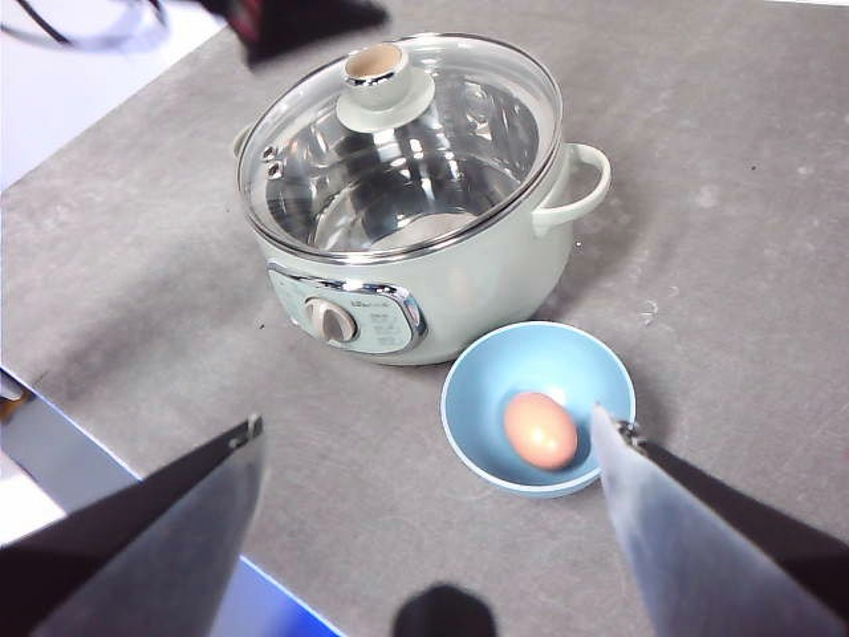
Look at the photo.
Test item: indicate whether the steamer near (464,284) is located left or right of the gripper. right
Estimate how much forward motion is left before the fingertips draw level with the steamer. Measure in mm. 254 mm
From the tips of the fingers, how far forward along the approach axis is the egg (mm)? 212 mm
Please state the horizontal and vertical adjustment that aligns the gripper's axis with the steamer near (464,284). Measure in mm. 20 mm right; 48 mm down
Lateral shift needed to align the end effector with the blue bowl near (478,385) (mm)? 31 mm right
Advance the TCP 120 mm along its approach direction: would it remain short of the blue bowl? yes
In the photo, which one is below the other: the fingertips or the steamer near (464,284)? the fingertips
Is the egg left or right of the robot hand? right
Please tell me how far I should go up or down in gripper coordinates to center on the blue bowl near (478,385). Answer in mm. 121 mm down
